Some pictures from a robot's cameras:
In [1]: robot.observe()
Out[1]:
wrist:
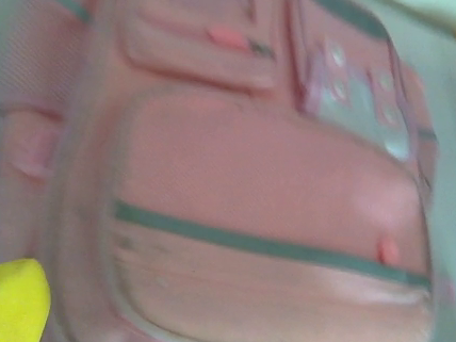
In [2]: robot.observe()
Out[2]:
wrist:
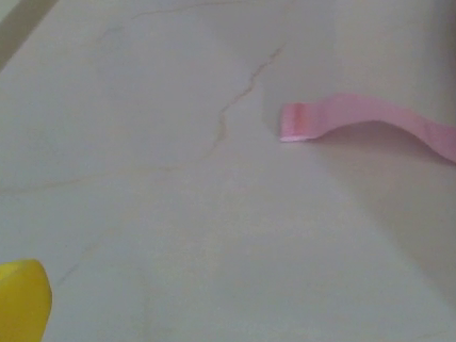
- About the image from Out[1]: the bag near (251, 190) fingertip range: 15.0 cm
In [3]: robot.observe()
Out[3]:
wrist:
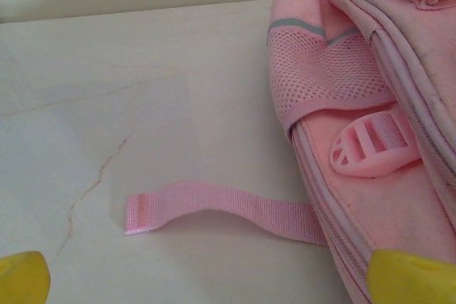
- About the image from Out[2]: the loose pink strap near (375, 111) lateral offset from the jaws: Right: 6.3 cm
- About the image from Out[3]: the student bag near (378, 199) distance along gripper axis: 4.3 cm
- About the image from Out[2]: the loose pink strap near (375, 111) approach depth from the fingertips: 13.3 cm
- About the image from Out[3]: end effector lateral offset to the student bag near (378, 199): Right: 7.3 cm
